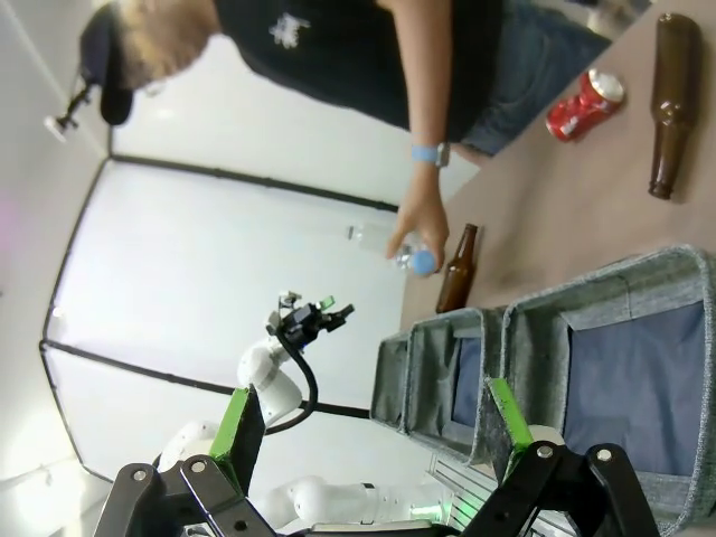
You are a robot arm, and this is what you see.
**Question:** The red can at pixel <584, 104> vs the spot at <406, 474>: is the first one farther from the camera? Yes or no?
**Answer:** no

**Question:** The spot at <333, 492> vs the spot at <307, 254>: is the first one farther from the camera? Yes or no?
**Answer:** no

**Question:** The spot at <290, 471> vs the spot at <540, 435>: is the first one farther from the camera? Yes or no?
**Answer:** yes

